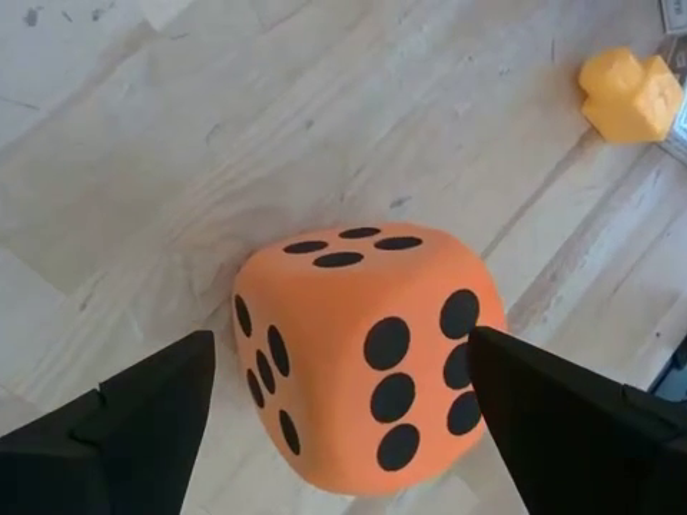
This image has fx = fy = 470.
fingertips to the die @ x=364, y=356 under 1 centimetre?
no
